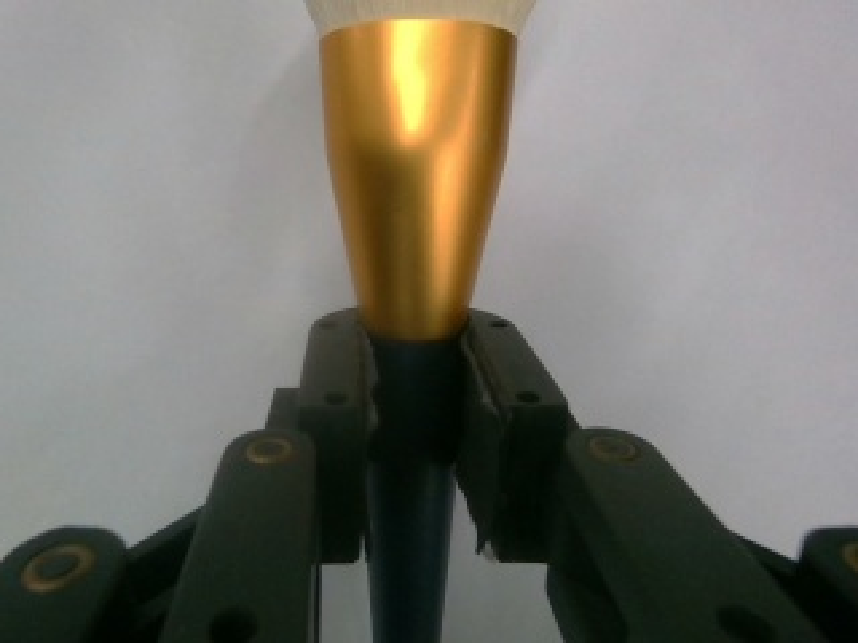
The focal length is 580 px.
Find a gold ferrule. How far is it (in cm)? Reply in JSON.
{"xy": [419, 73], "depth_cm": 7.2}
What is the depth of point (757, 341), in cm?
15.6
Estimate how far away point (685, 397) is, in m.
0.152
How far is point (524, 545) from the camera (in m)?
0.074
